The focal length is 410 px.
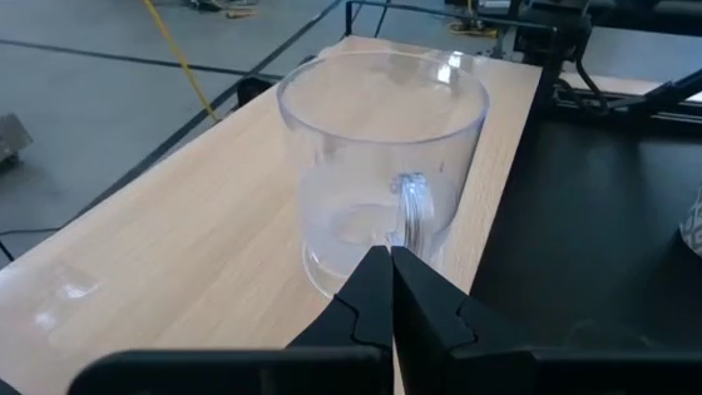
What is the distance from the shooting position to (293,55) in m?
2.959

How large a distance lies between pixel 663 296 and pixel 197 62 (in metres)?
3.061

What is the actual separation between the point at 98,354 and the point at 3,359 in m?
0.034

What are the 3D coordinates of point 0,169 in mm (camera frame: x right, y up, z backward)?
(-1643, 129, -1889)

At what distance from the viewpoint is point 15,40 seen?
3.153 meters

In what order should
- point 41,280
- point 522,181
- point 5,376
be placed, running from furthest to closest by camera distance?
1. point 522,181
2. point 41,280
3. point 5,376

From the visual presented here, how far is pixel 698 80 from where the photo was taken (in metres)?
0.522

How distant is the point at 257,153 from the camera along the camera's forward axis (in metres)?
0.262

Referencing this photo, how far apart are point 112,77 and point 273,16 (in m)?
1.537

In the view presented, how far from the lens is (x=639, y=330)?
32.4 cm

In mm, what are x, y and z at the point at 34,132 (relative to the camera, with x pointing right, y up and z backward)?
(-1694, 349, -2155)

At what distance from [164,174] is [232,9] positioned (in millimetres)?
3989

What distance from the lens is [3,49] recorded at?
305.8 cm

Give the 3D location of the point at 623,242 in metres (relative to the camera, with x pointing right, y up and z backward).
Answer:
(0.271, -0.045, -0.398)

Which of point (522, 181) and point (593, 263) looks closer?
point (593, 263)

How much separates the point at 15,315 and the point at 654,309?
17.15 inches

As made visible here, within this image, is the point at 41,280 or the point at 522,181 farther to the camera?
the point at 522,181

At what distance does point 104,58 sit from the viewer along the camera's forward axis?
2919 millimetres

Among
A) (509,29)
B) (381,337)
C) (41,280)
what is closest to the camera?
(381,337)

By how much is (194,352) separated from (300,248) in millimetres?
166

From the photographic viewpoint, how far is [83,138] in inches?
82.76

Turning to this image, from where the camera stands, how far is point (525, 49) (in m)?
0.568

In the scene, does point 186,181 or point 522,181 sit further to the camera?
point 522,181
